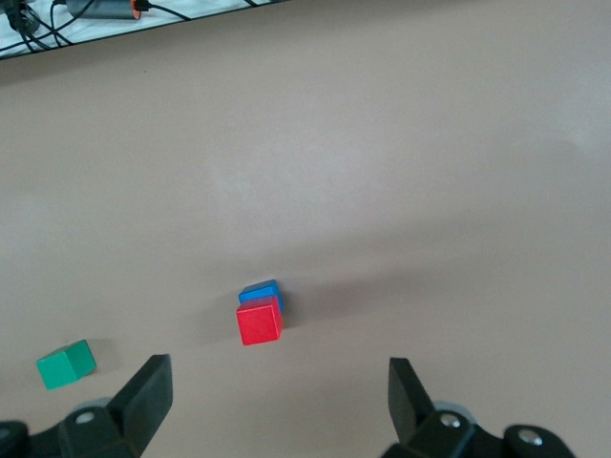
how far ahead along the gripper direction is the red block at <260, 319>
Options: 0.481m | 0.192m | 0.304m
0.304m
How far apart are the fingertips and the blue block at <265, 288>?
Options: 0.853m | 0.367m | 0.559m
0.367m
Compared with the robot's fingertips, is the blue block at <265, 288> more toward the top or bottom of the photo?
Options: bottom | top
top
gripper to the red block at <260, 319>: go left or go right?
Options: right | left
left
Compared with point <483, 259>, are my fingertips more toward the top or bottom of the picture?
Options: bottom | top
bottom
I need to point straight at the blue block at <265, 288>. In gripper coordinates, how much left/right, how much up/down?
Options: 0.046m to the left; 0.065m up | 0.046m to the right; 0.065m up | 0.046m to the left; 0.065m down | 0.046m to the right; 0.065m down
0.046m to the left; 0.065m down
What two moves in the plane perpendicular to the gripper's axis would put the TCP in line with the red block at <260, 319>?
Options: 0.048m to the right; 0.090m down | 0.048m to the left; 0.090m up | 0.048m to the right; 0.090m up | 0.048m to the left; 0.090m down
0.048m to the left; 0.090m down
